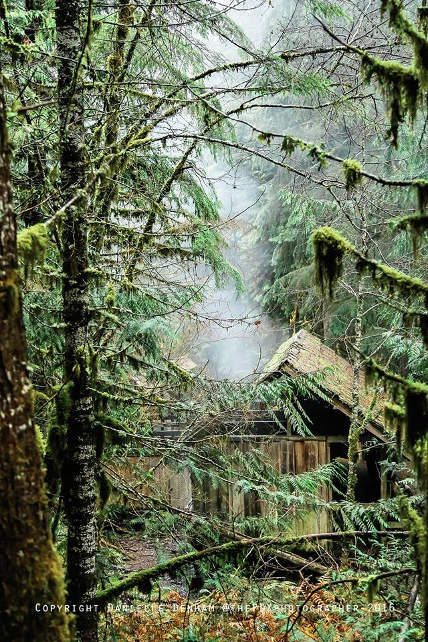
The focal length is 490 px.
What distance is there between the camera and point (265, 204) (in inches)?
824

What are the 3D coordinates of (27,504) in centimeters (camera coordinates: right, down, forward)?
(-81, 79, 212)

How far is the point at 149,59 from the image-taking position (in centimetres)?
524

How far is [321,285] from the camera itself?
316 cm

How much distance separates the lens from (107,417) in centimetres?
470

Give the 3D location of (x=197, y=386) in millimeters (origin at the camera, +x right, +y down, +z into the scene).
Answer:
(-180, 722, 5375)

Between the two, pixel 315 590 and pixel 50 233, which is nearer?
pixel 315 590

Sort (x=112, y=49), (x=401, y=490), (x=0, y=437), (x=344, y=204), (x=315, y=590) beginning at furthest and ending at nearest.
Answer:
(x=344, y=204) → (x=112, y=49) → (x=315, y=590) → (x=401, y=490) → (x=0, y=437)

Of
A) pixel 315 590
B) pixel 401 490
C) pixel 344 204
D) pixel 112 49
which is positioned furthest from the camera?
pixel 344 204

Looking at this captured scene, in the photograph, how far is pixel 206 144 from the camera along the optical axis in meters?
6.28

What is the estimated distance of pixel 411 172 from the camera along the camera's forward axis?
11477mm

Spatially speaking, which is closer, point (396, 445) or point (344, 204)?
point (396, 445)

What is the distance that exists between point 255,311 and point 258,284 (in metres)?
2.00

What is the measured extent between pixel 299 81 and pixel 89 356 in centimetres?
320

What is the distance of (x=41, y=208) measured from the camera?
4355 millimetres

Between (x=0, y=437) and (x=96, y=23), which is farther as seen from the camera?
(x=96, y=23)

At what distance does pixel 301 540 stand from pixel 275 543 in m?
0.24

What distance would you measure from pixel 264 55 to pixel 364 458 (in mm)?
11206

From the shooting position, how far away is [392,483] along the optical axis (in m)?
9.58

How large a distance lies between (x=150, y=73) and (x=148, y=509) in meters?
5.28

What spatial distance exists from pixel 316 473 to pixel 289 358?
2.94 metres

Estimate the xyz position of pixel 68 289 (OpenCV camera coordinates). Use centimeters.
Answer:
(-130, -28, 438)

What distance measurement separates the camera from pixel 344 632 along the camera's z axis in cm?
495
